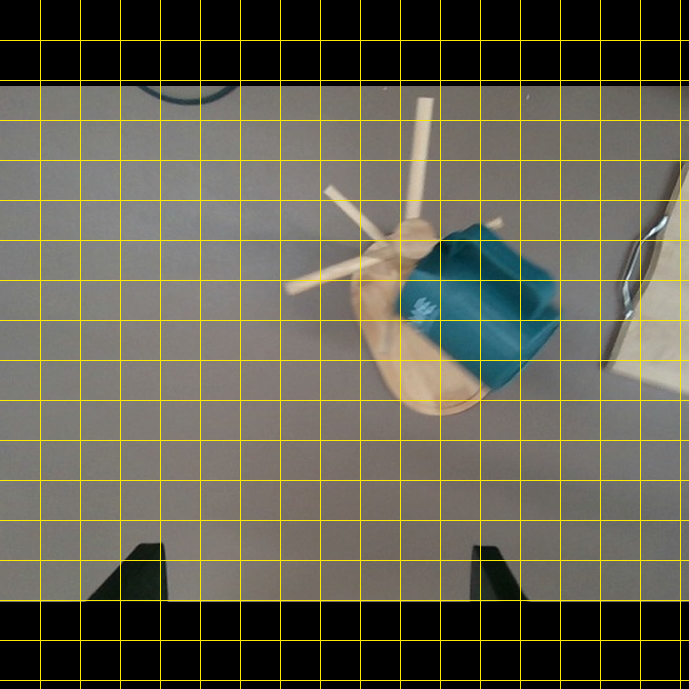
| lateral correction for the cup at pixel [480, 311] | Right. |
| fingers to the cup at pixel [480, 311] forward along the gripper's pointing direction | 7.3 inches. |
